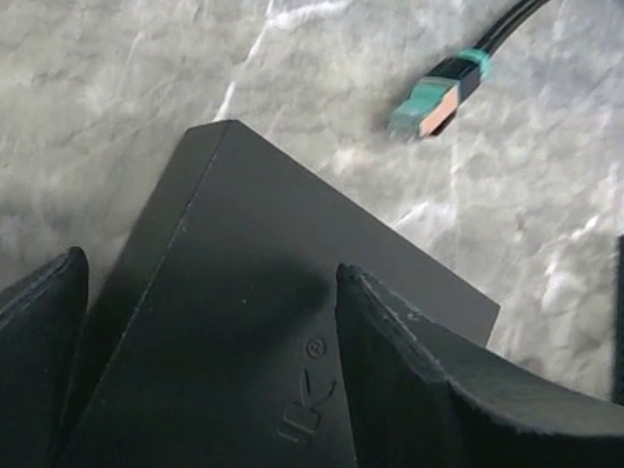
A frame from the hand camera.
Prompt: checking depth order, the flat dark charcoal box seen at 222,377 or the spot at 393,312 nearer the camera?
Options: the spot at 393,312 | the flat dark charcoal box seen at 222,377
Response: the spot at 393,312

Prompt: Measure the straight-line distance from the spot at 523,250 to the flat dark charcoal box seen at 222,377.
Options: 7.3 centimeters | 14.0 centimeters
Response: 14.0 centimeters

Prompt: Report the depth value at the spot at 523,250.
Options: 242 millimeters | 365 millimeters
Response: 242 millimeters

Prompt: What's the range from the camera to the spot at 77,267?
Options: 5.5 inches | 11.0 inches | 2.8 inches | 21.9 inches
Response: 5.5 inches

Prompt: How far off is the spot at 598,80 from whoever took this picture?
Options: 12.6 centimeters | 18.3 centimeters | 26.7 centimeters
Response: 26.7 centimeters

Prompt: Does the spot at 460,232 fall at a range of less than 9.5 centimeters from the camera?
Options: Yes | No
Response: No

